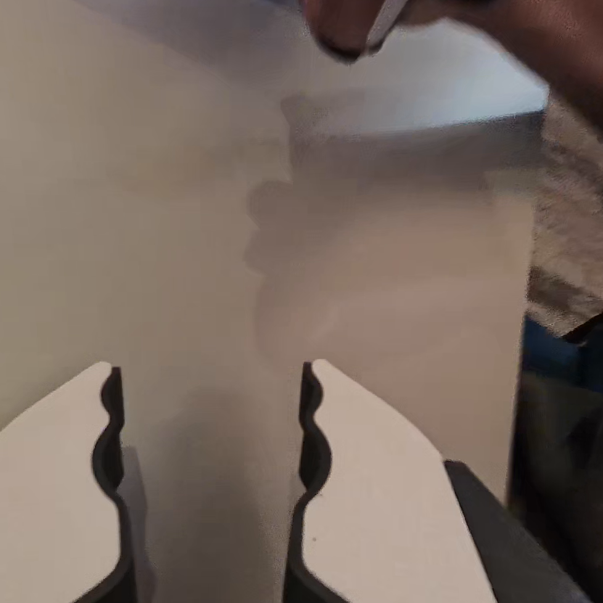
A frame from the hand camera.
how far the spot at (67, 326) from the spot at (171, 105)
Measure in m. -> 0.13 meters.
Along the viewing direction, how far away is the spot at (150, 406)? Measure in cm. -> 17 centimeters.
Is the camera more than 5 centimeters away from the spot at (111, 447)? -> Yep.
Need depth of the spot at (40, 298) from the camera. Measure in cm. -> 17 centimeters.
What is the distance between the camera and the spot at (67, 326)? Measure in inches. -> 7 inches.
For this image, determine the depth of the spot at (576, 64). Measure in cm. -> 32 centimeters.
